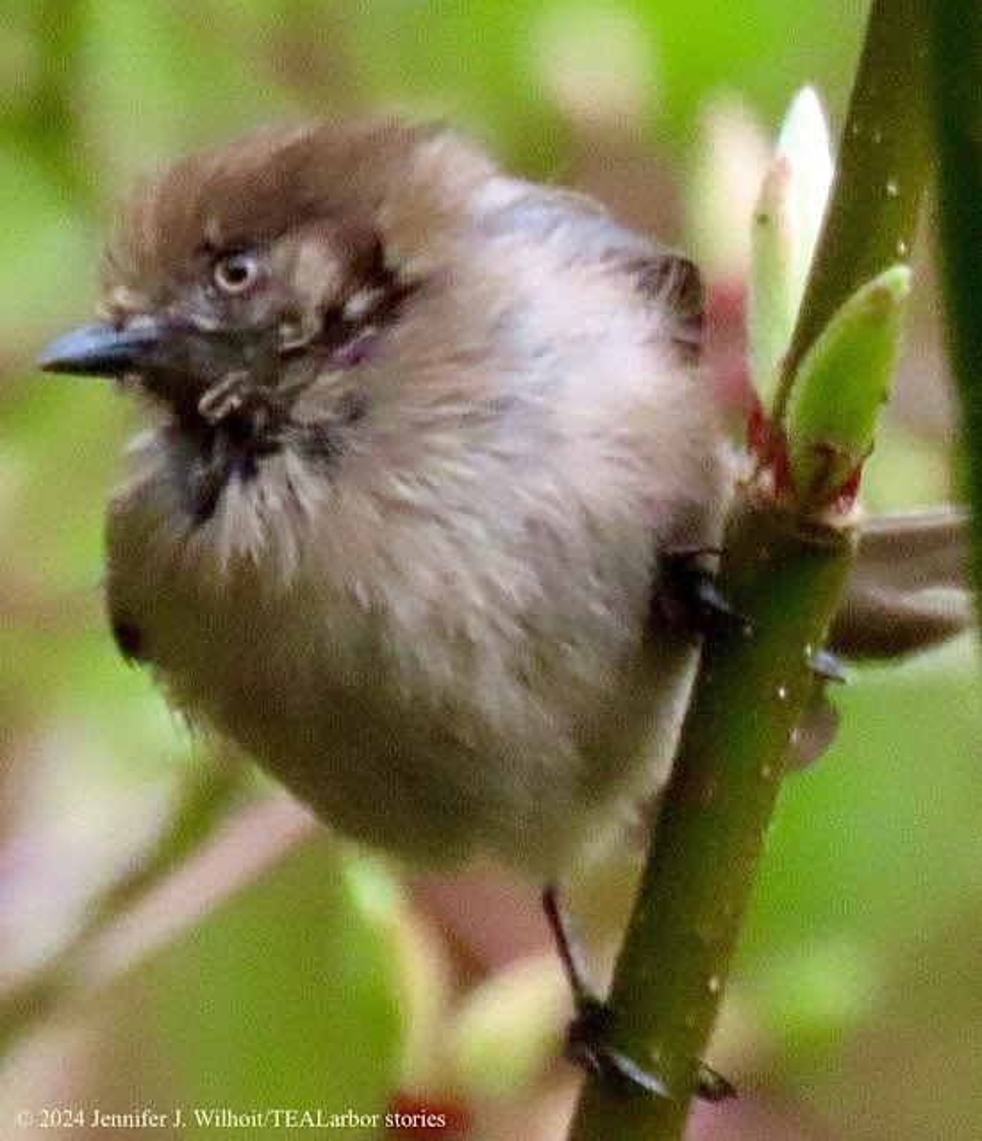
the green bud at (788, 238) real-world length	1.9 cm
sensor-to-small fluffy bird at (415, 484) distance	20.5 cm
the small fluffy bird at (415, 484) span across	4.9 cm
